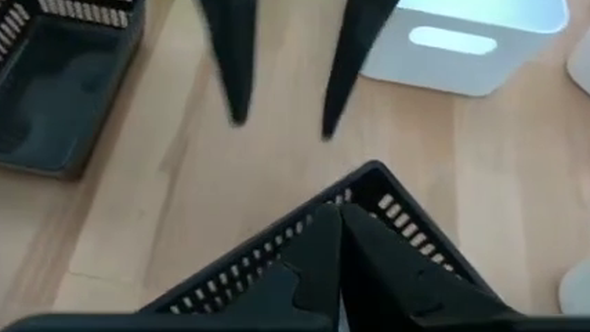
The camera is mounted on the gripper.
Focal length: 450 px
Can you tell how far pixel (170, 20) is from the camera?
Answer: 34.7 cm.
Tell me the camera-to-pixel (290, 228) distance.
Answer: 23.4 cm.
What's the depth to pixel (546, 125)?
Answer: 33.4 cm.
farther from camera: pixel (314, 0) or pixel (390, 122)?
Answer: Pixel (314, 0).
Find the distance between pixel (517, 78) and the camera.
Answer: 35.1 cm.
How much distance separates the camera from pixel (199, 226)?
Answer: 27.6 cm.
